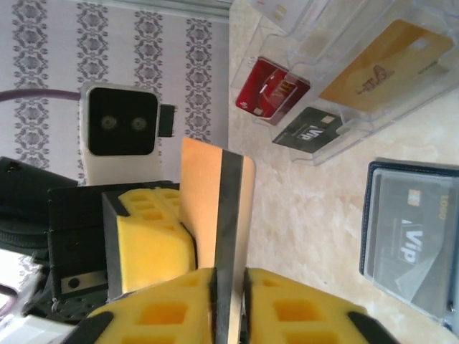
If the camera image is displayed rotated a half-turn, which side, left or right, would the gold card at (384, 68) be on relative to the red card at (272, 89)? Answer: left
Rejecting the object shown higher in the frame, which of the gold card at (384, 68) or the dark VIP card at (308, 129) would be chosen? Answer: the dark VIP card
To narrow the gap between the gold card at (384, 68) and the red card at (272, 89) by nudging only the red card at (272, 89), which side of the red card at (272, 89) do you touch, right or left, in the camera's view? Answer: left
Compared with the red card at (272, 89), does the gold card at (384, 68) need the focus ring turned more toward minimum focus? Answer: yes
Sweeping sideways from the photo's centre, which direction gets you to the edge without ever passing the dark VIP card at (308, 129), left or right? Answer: left
